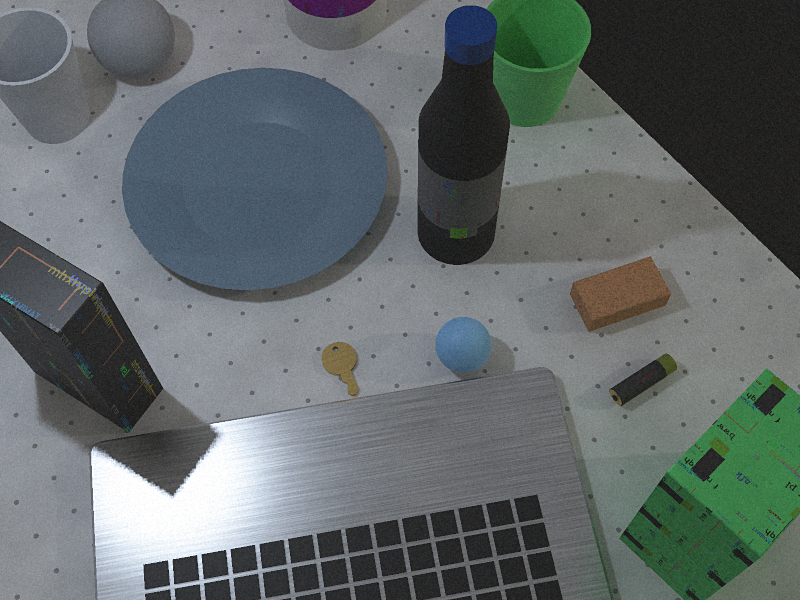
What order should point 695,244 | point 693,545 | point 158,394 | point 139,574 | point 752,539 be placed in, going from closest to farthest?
point 752,539
point 693,545
point 139,574
point 158,394
point 695,244

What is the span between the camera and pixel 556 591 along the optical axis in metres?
0.664

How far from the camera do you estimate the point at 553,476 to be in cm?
70.0

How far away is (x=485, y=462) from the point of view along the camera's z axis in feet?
2.312

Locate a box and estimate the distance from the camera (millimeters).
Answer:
(619, 293), 752 millimeters

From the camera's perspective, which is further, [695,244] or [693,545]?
[695,244]

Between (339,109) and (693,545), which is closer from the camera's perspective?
(693,545)

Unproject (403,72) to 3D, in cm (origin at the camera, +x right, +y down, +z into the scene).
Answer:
(0.3, -19.1, 87.2)

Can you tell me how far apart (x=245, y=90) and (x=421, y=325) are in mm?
251

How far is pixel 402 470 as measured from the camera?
70.3cm

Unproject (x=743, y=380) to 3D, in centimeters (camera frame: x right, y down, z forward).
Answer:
(24.6, 5.8, 74.2)

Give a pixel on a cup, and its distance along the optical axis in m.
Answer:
(537,47), 0.845 m

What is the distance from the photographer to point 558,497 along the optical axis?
2.274 ft

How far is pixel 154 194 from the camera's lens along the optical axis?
805 mm

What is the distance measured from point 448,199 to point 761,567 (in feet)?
1.050

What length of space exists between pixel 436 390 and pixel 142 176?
289 millimetres

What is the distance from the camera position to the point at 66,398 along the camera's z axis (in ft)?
2.435

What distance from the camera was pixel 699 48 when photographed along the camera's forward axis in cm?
195.6

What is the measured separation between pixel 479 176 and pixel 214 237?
22.8cm
